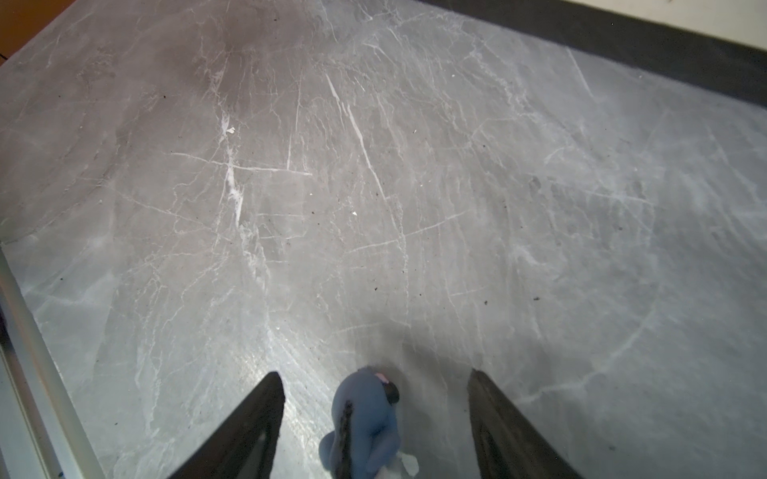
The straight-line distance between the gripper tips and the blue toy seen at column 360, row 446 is 3.0 cm.
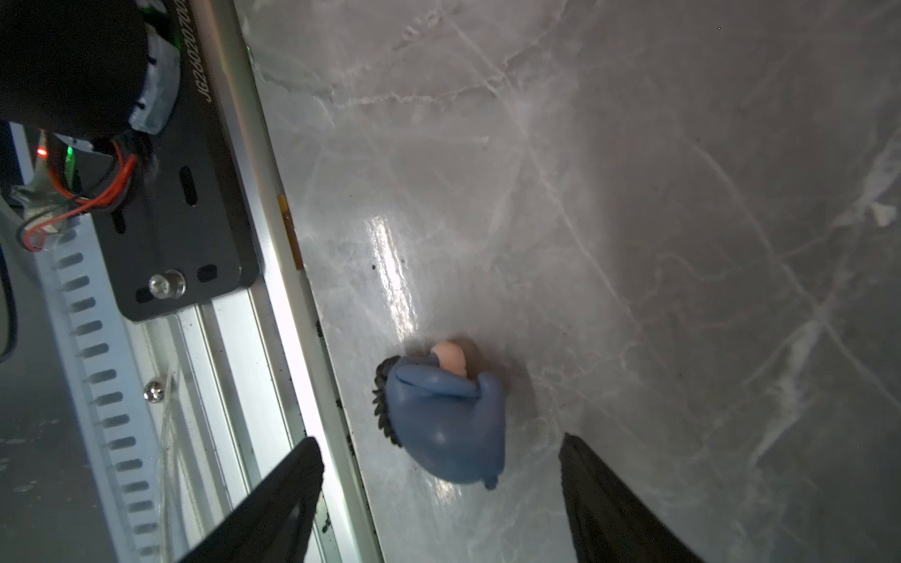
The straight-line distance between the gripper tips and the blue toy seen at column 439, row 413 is 1.2 cm.
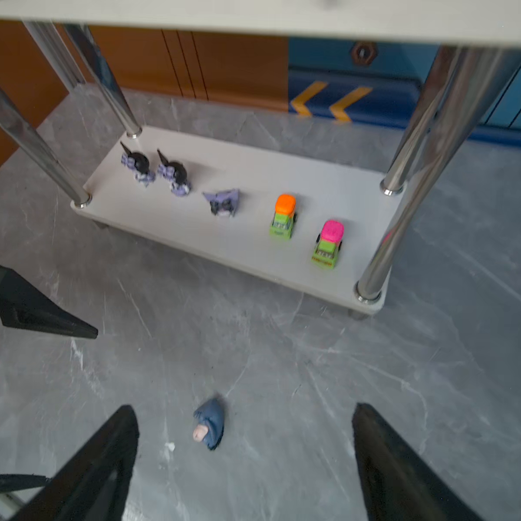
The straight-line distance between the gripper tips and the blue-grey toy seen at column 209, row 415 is 29.0 cm.
